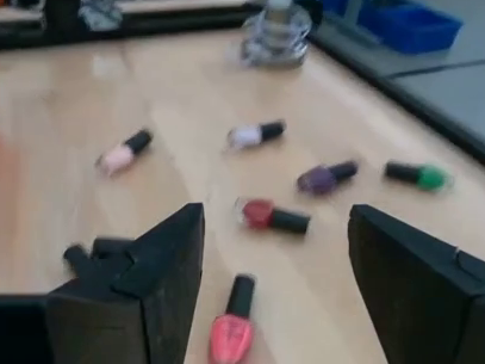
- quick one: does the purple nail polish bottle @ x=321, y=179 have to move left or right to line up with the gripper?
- left
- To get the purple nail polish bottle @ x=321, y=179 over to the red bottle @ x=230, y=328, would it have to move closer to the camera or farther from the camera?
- closer
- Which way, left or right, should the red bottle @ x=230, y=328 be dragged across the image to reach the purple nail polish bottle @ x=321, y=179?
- right
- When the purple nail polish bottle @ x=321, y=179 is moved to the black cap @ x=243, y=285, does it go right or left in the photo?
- left
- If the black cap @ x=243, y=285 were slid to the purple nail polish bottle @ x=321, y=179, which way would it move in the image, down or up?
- up
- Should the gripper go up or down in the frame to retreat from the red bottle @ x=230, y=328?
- up
